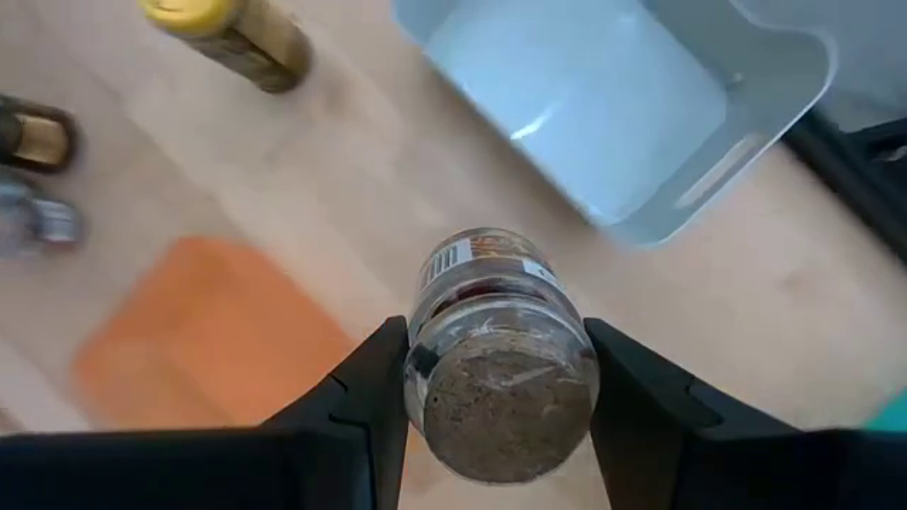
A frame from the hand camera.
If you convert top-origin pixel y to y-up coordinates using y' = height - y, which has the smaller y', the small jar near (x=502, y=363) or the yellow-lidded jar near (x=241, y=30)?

The small jar.

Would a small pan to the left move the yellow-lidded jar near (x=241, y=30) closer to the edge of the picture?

No.

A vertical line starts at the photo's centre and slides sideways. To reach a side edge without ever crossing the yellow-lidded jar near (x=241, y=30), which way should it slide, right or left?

Right.

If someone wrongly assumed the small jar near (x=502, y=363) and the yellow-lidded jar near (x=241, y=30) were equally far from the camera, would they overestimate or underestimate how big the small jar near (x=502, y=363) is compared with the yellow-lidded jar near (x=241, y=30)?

Overestimate.

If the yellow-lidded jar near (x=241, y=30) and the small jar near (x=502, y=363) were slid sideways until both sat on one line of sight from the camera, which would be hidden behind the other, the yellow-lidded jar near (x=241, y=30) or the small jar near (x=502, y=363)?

The yellow-lidded jar.

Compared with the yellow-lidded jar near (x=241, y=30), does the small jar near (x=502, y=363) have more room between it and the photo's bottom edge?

No.

